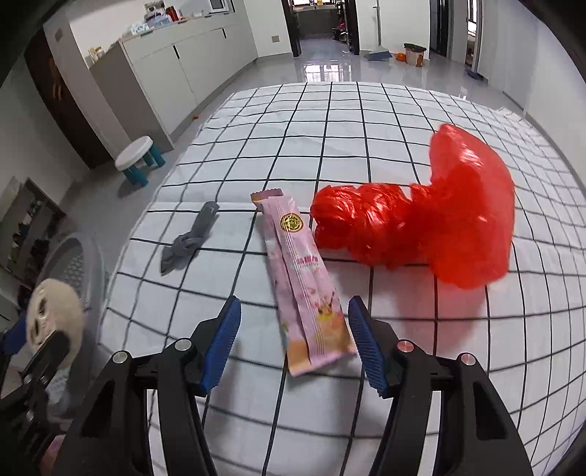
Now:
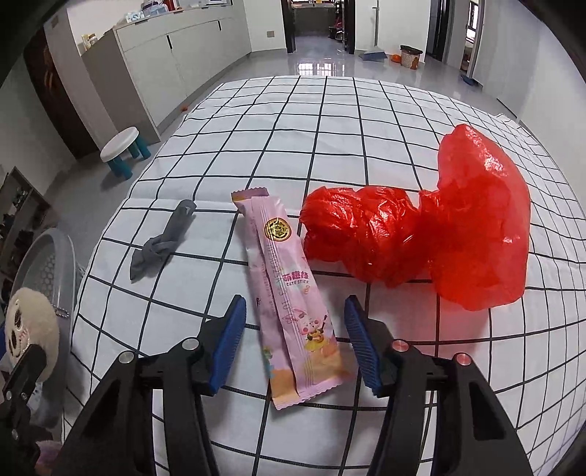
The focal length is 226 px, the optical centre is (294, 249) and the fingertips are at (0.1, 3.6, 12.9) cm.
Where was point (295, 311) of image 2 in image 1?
[308, 289]
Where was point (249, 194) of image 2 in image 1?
[266, 194]
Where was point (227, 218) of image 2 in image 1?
[248, 216]
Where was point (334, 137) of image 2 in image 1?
[340, 141]
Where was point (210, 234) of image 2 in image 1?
[233, 230]
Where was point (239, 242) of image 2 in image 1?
[259, 235]
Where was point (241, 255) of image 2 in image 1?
[261, 246]
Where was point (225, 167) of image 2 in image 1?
[243, 172]
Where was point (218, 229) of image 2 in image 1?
[240, 225]
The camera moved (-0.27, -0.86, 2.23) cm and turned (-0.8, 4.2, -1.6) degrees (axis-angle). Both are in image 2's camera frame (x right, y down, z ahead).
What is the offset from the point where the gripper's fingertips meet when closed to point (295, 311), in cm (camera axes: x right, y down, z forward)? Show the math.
In image 1: (308, 289)
Lens distortion: small
Corrected for the turn = (308, 289) rotated by (0.8, -4.2, 1.6) degrees = (290, 286)
Shift in y = 286 - 311 = -25 px
Pixels from centre = 286 - 249 = 37 px
Depth = (focal length · move down - pixels from centre · move ahead) / shift = (226 · (-0.86) - 37 · 2.23) / (-25) = (-194.36 - 82.51) / (-25) = -276.87 / (-25) = 11.1 cm
Right of the camera = (x - centre x) · depth / focal length = (295 - 294) · 11.1 / 226 = 0.0 cm
Down from the camera = (y - centre y) · depth / focal length = (311 - 249) · 11.1 / 226 = 3.0 cm
From the fingertips = (right, down, depth) - fingertips = (0.0, 3.0, 11.1) - (0.1, 3.6, 12.9) = (-0.1, -0.6, -1.8) cm
If I closed now, would that point be between the fingertips? maybe
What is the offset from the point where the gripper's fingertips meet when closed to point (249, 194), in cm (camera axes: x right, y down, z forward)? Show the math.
In image 1: (266, 194)
Lens distortion: small
Corrected for the turn = (266, 194) rotated by (0.8, -4.2, 1.6) degrees = (250, 189)
Shift in y = 189 - 194 = -5 px, too small to triangulate
Estimated depth ≈ 14.4 cm
Right of the camera ≈ -3.0 cm
Down from the camera ≈ -3.7 cm
From the fingertips = (right, down, depth) - fingertips = (-3.0, -3.7, 14.4) - (0.1, 3.6, 12.9) = (-3.1, -7.3, 1.5) cm
If I closed now, would that point be between the fingertips? no
